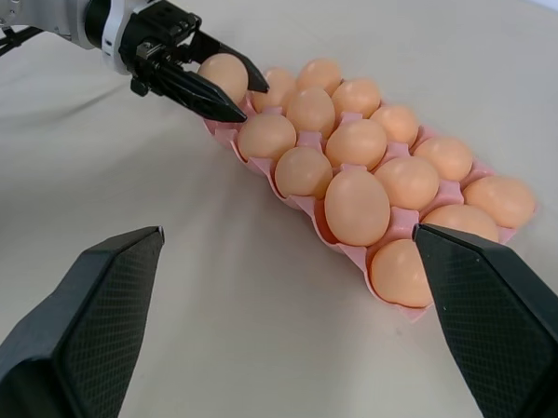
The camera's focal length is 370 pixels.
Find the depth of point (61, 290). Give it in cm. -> I'd estimate 6.3 cm.
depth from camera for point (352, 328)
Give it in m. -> About 0.218 m.
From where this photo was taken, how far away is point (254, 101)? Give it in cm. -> Around 32.4 cm.
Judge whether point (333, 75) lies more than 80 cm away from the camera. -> no
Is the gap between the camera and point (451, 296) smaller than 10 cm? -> yes
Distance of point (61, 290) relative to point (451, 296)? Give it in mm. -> ~81 mm
